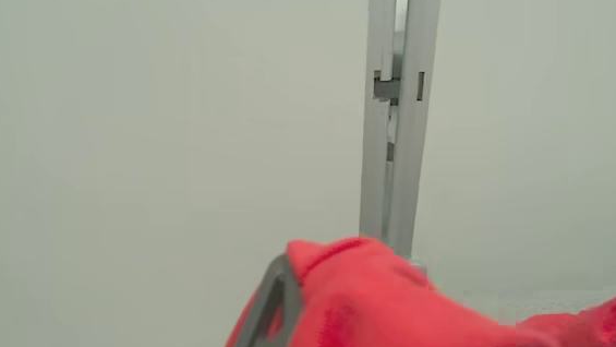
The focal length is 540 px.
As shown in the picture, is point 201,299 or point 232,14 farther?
point 201,299

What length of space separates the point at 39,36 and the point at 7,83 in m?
0.068

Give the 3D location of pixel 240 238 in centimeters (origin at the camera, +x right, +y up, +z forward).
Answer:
(-8.7, -8.6, 69.3)

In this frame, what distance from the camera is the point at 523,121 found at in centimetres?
67.2

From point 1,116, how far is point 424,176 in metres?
0.514

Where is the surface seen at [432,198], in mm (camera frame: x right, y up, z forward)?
(162, -33, 695)

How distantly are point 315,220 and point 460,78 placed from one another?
24.7 cm

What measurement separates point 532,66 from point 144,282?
55.6 centimetres

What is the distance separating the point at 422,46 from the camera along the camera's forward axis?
636 millimetres

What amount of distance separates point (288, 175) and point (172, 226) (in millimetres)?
163

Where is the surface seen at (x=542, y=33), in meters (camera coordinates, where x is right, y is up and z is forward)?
(0.271, 0.159, 0.639)

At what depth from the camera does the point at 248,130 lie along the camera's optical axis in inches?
25.60

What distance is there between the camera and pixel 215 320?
72.9 cm

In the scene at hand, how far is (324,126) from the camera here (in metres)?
0.658

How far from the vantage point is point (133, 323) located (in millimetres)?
719

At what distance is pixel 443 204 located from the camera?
27.51 inches

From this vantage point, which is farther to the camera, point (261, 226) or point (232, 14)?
point (261, 226)

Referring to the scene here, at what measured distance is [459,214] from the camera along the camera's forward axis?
70.6cm

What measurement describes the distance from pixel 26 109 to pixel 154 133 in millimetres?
147

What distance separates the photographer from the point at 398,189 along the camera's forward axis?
27.24 inches
